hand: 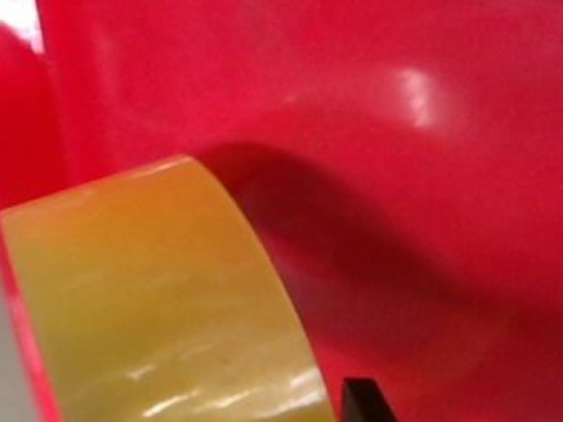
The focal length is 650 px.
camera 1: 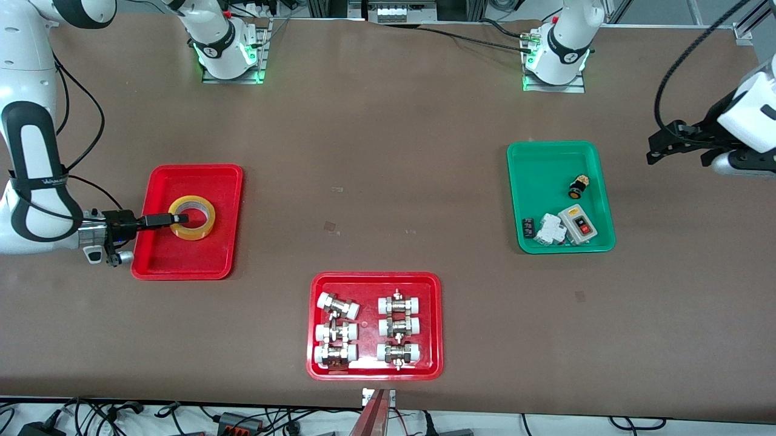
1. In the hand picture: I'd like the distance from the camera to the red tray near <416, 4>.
0.131 m
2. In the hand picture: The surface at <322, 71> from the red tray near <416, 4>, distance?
0.029 m
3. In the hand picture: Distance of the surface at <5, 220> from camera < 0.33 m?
yes
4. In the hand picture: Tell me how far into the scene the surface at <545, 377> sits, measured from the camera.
0.154 m
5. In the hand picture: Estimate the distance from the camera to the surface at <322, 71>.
0.152 m
